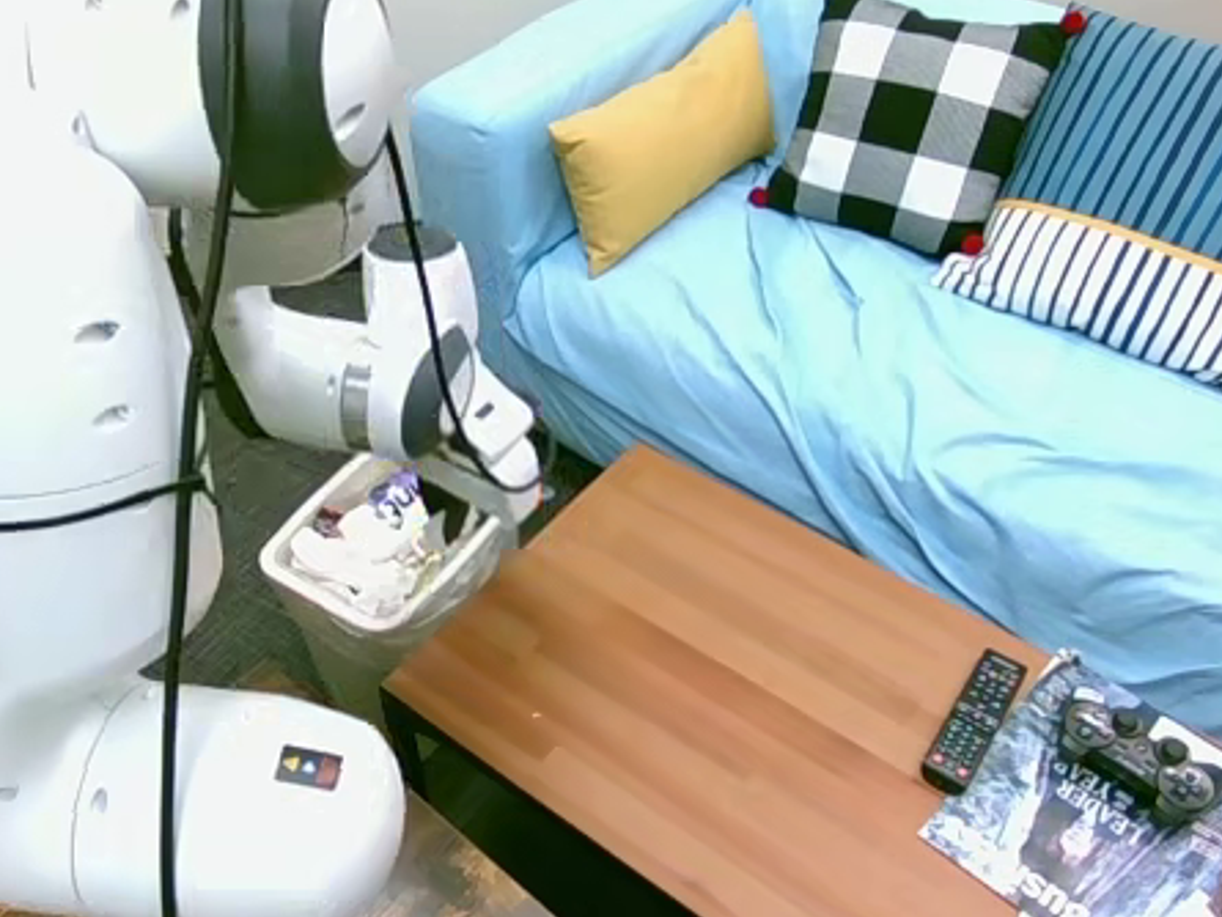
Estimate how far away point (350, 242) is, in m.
0.59
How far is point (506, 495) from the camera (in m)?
0.92
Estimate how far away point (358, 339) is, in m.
0.79
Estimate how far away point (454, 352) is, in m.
0.79
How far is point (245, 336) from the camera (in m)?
0.72
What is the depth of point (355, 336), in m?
0.79
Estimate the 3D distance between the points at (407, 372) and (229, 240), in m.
0.17
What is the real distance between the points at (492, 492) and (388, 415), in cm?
18.6
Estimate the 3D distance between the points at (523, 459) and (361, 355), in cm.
19.6
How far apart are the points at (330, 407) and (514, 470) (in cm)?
19.3
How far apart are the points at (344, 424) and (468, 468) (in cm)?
18.2
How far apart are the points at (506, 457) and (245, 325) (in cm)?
27.4
